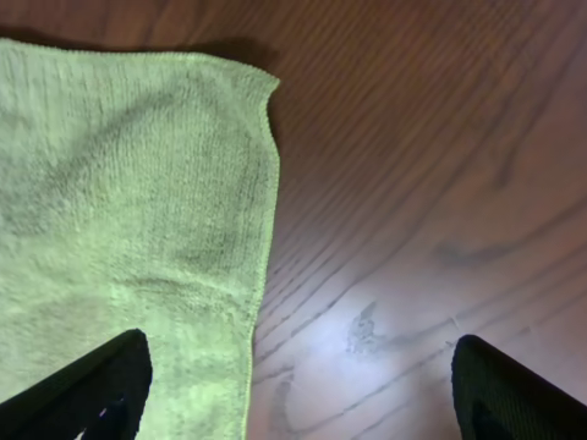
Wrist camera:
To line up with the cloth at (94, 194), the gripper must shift left.
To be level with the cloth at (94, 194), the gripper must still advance 6 in.
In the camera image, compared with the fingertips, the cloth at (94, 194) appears higher.
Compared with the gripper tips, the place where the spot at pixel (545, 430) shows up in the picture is lower.
